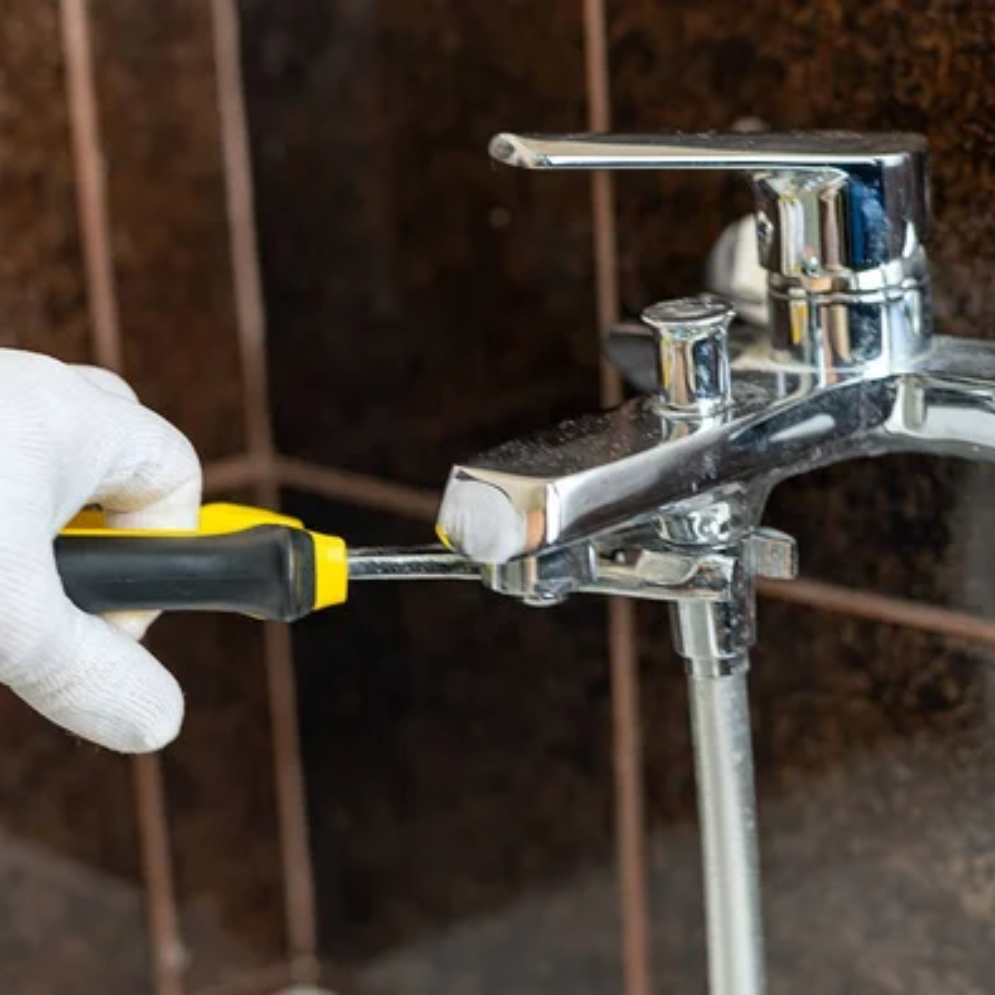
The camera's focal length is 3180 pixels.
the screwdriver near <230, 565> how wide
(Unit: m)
0.025m wide.
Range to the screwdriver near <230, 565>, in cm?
Around 74.5cm.
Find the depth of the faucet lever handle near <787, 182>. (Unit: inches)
31.3in or so.
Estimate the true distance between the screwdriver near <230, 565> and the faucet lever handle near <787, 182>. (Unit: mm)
It's about 169mm.
